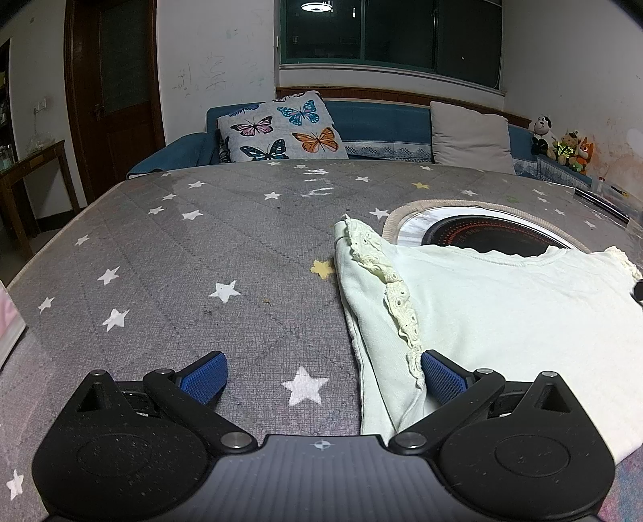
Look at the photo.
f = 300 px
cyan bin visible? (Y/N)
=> N.
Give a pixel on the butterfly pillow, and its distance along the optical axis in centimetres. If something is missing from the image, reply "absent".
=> (x=281, y=133), 138 centimetres
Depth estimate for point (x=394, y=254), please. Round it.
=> 22 centimetres.
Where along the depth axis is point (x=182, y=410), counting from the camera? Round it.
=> 7 centimetres.
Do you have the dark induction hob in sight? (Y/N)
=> Y.
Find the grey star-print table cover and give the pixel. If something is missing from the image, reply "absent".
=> (x=201, y=249)
